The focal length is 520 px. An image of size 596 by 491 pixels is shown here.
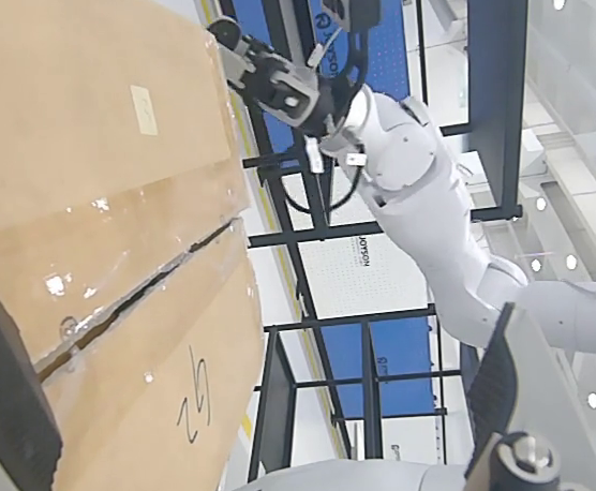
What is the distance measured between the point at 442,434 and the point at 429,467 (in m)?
3.676

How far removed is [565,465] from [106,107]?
7.13 inches

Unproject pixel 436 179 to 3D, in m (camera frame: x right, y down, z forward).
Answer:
(0.155, -0.073, 0.597)

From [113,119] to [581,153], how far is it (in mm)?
6051

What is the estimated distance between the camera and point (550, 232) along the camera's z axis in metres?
5.417

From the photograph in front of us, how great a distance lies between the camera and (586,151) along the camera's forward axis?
211.89 inches

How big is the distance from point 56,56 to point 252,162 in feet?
3.857

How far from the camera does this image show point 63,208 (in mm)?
155

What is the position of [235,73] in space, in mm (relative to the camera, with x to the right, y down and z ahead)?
(-55, -149, 455)

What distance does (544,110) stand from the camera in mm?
5798

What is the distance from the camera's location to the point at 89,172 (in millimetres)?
174

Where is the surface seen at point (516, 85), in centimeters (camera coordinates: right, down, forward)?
(33.2, -24.3, 82.1)

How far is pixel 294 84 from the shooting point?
480mm

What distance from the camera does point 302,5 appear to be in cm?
109.1

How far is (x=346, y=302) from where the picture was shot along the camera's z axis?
157.87 inches

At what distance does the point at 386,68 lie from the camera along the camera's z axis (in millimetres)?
3120
